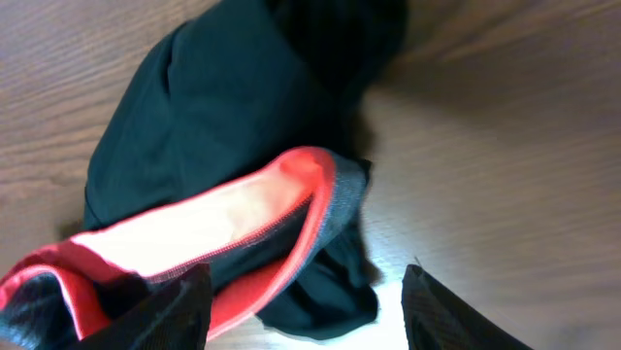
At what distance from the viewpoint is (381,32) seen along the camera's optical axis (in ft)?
0.693

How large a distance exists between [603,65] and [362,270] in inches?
7.57

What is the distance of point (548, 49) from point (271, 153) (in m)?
0.181

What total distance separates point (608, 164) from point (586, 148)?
0.049 ft

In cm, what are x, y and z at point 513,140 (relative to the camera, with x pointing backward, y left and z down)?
(-19.6, -12.9, -2.1)

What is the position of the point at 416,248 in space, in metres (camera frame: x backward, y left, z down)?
(-0.215, -0.075, 0.051)

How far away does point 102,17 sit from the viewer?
10.51 inches

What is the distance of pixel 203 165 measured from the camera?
217 mm

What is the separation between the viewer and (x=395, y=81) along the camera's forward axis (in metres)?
0.211

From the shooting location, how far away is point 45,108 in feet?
0.950

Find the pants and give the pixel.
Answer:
(214, 126)

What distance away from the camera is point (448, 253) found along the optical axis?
0.210m

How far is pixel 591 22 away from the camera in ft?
0.598

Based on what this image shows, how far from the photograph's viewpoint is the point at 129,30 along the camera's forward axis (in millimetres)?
261

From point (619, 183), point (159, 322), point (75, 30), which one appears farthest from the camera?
point (75, 30)

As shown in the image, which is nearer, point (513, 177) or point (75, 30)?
point (513, 177)

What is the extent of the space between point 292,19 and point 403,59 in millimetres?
80

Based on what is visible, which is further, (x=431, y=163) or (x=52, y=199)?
(x=52, y=199)
